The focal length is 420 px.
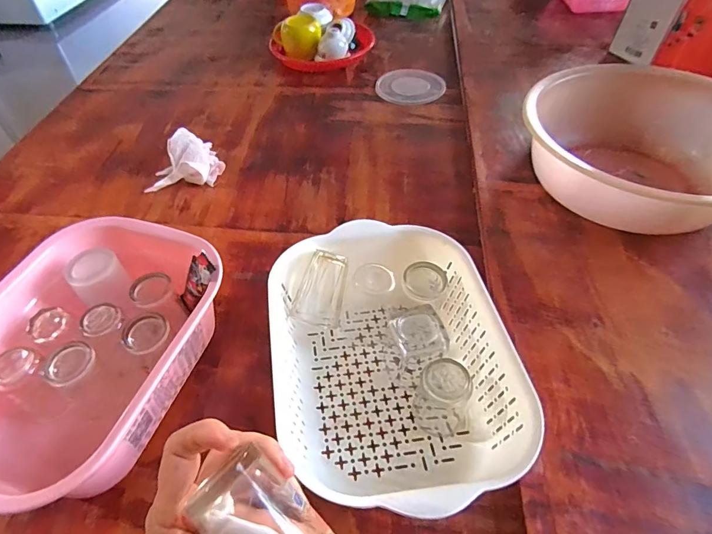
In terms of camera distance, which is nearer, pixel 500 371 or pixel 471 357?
pixel 500 371

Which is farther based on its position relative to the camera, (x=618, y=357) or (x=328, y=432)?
(x=618, y=357)

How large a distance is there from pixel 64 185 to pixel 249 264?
42.1 cm

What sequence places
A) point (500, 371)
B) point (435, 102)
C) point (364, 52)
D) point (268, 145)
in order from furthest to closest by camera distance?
point (364, 52)
point (435, 102)
point (268, 145)
point (500, 371)

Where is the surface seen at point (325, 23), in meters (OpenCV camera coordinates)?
(-0.077, -0.587, 1.001)

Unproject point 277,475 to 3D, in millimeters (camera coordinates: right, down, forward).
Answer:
(-46, 120, 237)

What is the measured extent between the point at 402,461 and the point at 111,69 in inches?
44.28

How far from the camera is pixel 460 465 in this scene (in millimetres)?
419

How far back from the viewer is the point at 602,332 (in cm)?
50.9

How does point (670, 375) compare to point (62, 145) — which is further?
point (62, 145)

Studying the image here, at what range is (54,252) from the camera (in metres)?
0.46

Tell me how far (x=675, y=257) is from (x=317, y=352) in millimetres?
479

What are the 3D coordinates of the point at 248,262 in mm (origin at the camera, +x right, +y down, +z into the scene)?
(-160, -7, 596)

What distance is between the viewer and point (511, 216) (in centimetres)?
62.9

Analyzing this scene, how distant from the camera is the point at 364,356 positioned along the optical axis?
501 mm

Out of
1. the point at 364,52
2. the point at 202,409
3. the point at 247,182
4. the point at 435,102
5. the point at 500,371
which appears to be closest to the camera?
the point at 500,371

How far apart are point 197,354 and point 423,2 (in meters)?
1.10

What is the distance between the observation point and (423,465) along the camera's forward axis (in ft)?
1.39

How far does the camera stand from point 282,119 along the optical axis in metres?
0.84

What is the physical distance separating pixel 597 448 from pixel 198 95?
945mm

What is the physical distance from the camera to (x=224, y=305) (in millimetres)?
548

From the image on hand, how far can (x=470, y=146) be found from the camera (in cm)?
76.1

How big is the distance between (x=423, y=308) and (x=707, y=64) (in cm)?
64.2
